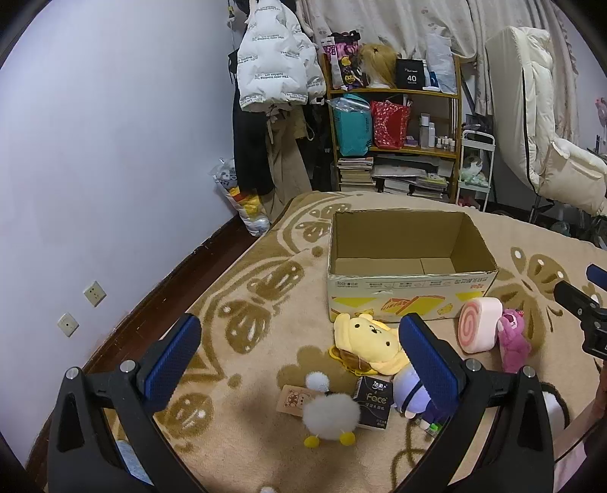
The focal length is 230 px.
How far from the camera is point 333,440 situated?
0.669ft

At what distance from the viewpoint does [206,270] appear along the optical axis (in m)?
1.25

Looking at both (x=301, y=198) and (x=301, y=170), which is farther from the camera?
(x=301, y=170)

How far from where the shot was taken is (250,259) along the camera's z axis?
524 millimetres

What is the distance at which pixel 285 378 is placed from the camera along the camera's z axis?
0.28 meters

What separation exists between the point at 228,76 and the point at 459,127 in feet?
4.32

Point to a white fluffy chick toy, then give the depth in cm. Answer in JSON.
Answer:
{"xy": [330, 412], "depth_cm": 20.5}

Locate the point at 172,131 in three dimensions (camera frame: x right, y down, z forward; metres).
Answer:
(-0.627, -0.566, 0.922)

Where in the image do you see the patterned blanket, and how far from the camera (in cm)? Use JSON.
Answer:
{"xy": [266, 341], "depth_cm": 33.5}

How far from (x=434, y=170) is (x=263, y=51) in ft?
3.48

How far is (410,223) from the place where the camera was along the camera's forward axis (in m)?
0.37

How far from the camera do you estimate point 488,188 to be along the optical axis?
0.90 meters

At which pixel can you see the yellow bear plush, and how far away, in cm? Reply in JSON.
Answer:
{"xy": [370, 343], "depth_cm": 26.7}

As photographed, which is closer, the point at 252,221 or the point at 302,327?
the point at 302,327

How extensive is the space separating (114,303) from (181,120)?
37.19 inches

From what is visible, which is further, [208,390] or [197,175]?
[197,175]

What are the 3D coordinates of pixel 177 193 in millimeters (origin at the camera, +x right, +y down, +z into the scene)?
(-617, -269, 1047)

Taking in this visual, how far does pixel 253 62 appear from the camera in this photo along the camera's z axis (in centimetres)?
71.9

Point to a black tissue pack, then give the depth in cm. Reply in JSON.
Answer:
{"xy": [374, 402], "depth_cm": 22.1}

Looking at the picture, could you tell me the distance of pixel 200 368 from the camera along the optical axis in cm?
31.2

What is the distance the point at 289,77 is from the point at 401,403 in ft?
3.43
